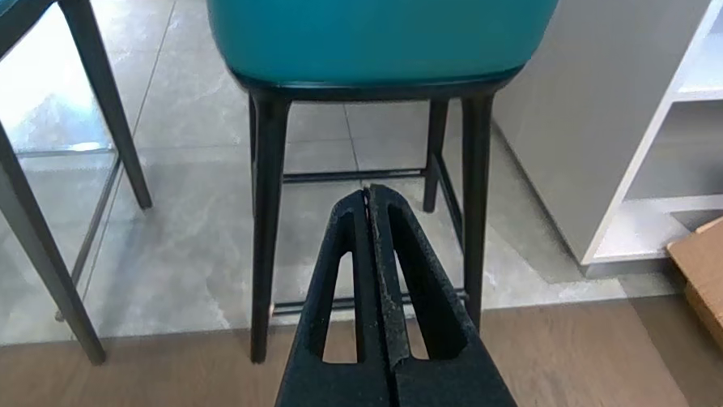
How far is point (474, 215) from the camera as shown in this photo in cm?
80.7

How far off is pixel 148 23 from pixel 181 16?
135 millimetres

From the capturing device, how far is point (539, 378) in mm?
953

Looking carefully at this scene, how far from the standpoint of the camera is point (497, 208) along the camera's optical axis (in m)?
1.290

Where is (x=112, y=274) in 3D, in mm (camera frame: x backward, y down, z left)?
(-1077, 152, 531)

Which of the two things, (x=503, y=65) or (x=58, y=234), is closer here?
(x=503, y=65)

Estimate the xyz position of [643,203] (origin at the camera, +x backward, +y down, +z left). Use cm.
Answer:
(-113.3, 0.1, -58.8)

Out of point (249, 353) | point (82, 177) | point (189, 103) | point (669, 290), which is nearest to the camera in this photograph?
point (249, 353)

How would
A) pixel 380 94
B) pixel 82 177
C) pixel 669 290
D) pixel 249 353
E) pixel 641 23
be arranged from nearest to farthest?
pixel 380 94 → pixel 641 23 → pixel 249 353 → pixel 669 290 → pixel 82 177

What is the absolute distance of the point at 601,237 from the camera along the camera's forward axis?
975mm

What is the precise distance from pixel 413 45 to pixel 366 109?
3.466ft

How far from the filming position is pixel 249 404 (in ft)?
2.896

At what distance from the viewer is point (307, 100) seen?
60.9 centimetres

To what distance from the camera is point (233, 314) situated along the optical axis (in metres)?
1.019

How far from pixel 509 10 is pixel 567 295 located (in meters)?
0.726

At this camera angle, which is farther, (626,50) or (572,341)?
(572,341)

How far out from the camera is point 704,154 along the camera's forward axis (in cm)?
126.7

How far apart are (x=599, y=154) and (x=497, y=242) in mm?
331

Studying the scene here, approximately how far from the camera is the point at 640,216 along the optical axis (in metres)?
1.102

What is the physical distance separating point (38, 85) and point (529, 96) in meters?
1.502

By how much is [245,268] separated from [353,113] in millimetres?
671

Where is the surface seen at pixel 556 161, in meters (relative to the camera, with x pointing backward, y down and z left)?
(-1.100, -0.083, -0.396)

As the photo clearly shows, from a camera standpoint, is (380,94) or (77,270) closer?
(380,94)
